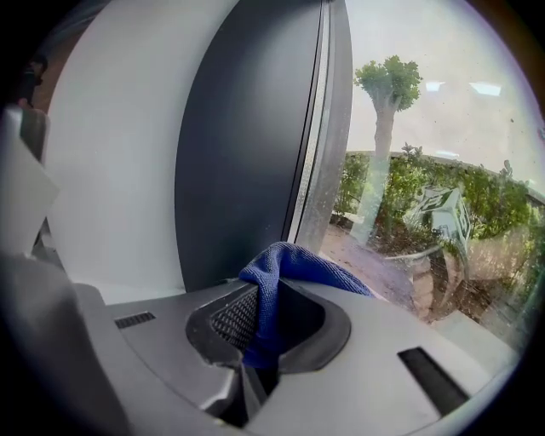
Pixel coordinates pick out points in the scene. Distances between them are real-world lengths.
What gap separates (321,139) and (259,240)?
0.136 meters

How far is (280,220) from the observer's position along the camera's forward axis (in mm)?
143

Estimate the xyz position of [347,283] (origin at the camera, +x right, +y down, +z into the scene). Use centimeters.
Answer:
(5.6, 5.2, 8.1)

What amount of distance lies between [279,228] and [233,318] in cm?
10.1

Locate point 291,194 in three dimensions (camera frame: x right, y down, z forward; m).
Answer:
(0.020, -0.022, 0.137)

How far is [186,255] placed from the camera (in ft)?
0.353

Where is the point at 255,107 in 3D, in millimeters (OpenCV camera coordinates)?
(-15, -94, 92)

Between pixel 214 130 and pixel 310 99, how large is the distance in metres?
0.108

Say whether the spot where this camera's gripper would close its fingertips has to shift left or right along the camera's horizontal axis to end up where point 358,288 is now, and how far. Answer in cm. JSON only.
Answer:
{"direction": "right", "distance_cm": 7.2}

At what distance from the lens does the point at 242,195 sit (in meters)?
0.114

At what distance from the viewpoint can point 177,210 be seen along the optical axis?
93 millimetres

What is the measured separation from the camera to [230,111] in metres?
0.085

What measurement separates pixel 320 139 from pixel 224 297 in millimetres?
171

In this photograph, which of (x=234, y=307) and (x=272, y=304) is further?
(x=272, y=304)

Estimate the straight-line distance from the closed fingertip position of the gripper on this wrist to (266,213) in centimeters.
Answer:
6.0

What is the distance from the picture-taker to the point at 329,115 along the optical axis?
0.405 ft

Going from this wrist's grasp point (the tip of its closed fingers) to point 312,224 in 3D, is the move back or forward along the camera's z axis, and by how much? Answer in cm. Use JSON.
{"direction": "forward", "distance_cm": 5.2}

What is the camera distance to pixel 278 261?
0.342 ft

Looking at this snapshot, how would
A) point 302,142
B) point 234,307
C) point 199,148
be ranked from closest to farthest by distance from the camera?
1. point 234,307
2. point 199,148
3. point 302,142

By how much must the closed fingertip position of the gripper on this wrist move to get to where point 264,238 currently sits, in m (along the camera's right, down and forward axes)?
(-0.003, -0.026, 0.035)

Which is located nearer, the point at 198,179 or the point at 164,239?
the point at 198,179

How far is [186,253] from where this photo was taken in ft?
0.351

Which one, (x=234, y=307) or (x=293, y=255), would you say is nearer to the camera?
(x=234, y=307)

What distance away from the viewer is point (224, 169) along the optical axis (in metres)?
0.100

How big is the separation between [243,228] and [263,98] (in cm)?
12.5

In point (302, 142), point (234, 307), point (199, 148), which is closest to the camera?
point (234, 307)

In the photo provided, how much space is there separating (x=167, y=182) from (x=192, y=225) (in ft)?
0.209
